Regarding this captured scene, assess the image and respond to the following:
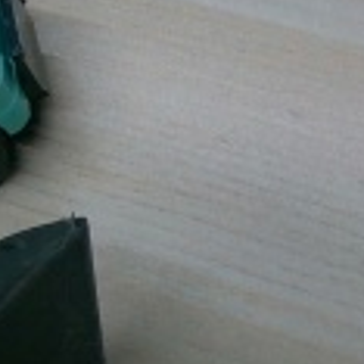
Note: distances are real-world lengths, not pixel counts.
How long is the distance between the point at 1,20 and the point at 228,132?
0.129 feet

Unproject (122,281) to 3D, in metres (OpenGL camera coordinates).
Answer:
(-0.009, -0.016, -0.111)

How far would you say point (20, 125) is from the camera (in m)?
0.119

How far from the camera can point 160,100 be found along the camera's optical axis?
12.8 centimetres

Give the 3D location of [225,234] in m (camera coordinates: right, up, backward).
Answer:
(0.007, -0.009, -0.112)

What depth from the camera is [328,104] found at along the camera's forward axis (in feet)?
0.395

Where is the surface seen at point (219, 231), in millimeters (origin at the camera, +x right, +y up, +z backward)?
(6, -8, -112)

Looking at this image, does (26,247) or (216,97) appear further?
(216,97)

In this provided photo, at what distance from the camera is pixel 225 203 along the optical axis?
11.5cm

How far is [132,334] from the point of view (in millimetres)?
107

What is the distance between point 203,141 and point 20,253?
0.049 meters

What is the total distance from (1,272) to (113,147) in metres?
0.052

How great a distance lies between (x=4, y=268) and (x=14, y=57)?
0.046 m

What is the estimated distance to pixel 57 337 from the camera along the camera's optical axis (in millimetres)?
80

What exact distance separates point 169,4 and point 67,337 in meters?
0.079

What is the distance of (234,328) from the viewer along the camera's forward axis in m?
0.104

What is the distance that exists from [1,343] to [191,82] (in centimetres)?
7.1

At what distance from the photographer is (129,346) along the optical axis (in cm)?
10.6

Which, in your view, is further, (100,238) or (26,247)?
(100,238)

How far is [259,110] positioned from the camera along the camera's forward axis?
0.402ft
